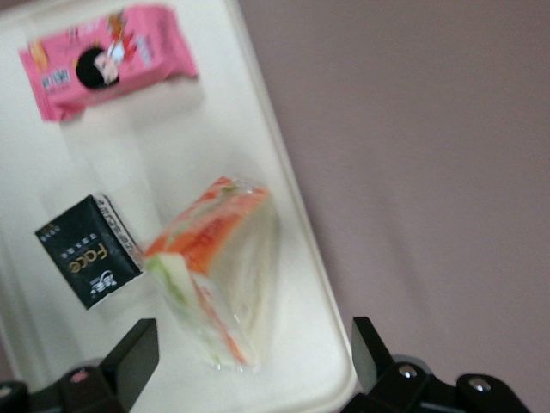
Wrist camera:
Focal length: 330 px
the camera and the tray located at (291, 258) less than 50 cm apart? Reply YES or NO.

YES.

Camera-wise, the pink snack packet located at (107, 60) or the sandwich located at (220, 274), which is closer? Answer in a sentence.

The sandwich is closer to the camera.

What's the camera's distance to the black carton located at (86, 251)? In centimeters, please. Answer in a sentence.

It's roughly 24.7 cm from the lens.

